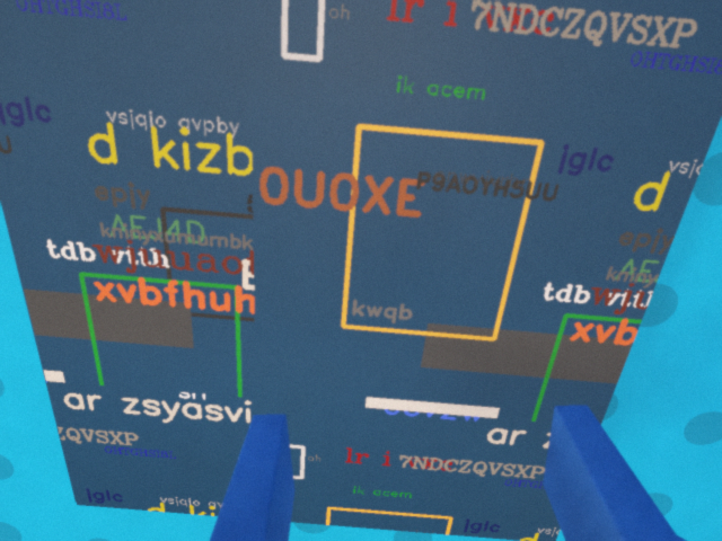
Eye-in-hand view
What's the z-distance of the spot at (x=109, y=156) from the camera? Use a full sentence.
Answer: The z-distance from the camera to the spot at (x=109, y=156) is 120 mm.
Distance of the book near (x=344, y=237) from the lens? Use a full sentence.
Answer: Measured from the camera, the book near (x=344, y=237) is 128 mm away.
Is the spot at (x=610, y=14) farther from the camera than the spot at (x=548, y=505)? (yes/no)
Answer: No
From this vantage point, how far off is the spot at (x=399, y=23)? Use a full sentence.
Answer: The spot at (x=399, y=23) appears at a camera distance of 106 mm.
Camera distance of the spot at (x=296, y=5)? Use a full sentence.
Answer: The depth of the spot at (x=296, y=5) is 105 mm.
